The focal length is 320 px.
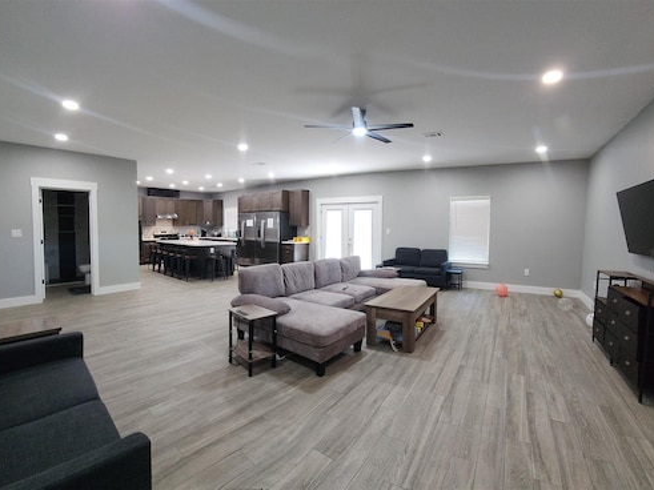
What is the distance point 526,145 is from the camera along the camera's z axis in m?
5.26

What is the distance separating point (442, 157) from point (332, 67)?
4.17 meters

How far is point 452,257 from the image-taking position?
24.3ft

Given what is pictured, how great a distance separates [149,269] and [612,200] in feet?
36.5

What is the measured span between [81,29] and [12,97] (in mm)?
2070

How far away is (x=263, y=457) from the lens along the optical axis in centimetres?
197

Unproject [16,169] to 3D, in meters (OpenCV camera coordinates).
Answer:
(-5.21, -1.26, 5.44)

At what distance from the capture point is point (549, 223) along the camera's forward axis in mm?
6434

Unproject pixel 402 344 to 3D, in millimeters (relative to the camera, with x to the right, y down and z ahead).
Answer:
(874, 1141, 3681)

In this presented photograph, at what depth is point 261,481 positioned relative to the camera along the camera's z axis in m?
1.79

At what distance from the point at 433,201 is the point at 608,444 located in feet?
19.3

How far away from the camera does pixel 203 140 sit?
17.1ft

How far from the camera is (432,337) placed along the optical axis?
4115mm

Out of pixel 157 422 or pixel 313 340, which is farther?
pixel 313 340

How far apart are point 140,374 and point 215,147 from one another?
3926 millimetres

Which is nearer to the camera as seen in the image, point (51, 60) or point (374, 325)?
point (51, 60)

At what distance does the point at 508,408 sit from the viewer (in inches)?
99.4

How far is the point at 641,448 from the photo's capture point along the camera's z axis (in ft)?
6.79

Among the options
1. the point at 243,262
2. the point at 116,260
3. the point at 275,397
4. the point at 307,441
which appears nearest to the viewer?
the point at 307,441

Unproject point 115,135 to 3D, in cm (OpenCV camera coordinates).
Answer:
(-320, -166, 488)

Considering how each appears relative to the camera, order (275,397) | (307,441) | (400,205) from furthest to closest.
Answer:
(400,205)
(275,397)
(307,441)

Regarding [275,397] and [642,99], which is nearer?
[275,397]

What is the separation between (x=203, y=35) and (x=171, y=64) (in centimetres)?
61
